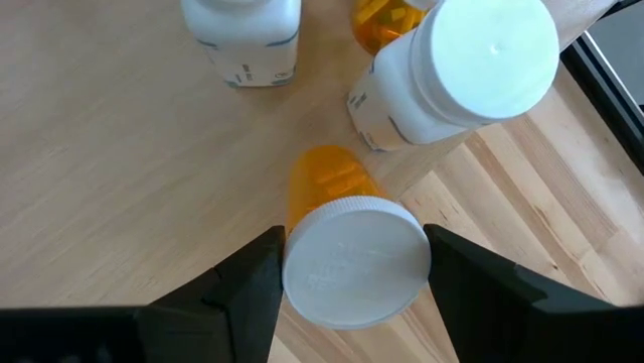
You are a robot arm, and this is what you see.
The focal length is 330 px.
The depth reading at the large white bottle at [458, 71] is 0.088 m.
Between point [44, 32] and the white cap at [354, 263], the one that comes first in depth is the white cap at [354, 263].
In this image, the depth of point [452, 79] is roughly 0.088 m.
